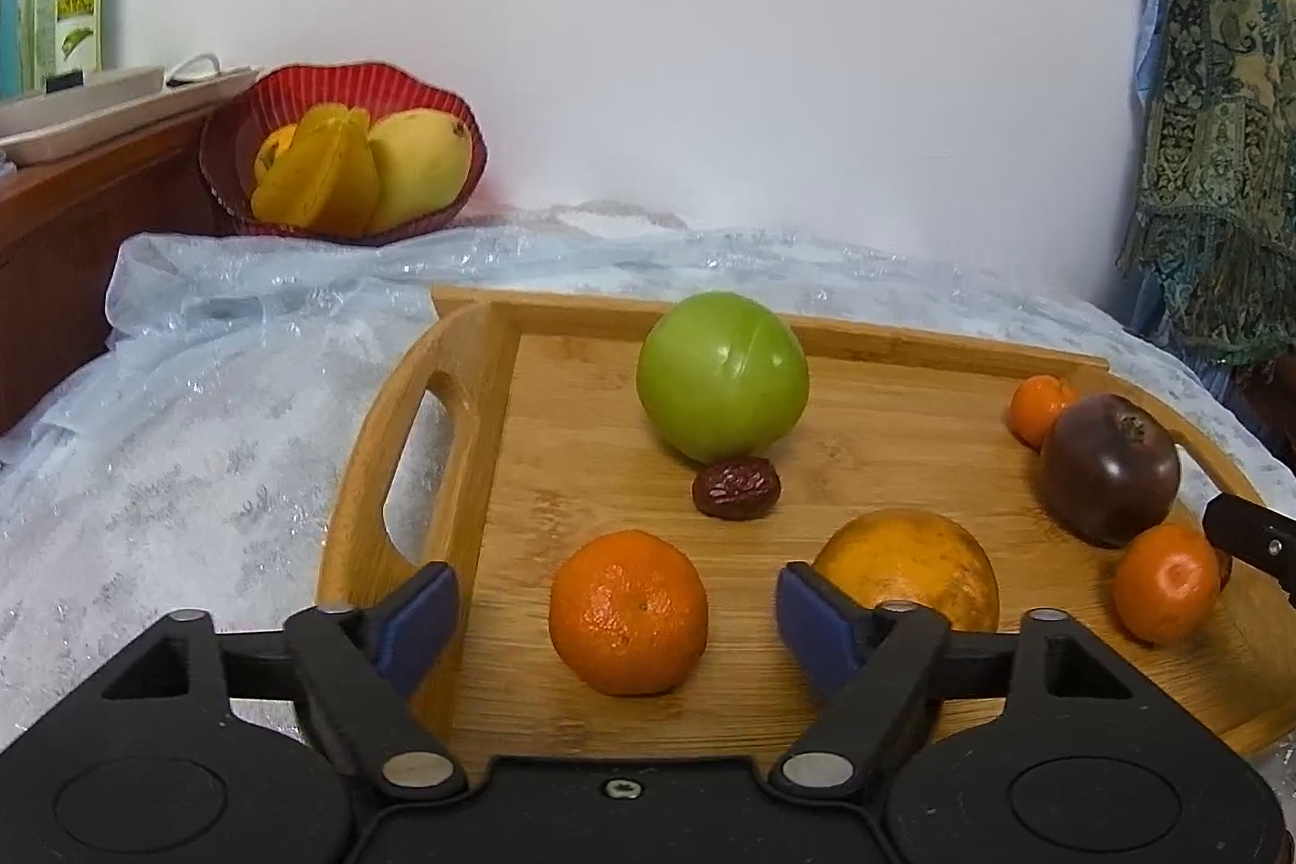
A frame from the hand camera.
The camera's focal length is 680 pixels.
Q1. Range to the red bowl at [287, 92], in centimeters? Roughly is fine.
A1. Its depth is about 47 centimeters.

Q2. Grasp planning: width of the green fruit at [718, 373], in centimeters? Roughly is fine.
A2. Best guess: 6 centimeters.

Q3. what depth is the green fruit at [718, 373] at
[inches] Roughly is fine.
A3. Close to 9 inches.

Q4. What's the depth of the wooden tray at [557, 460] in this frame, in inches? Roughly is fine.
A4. Its depth is about 10 inches.

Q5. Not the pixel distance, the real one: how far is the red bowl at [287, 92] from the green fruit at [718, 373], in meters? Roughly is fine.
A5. 0.47 meters

